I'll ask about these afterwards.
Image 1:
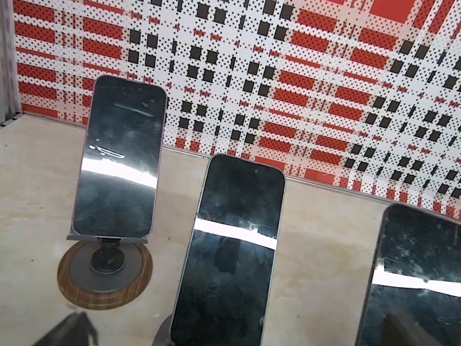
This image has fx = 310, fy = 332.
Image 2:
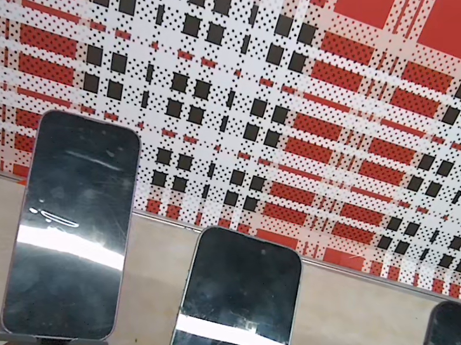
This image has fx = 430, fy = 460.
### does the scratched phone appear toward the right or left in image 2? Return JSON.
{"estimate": "left"}

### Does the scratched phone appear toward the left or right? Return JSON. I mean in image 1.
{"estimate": "left"}

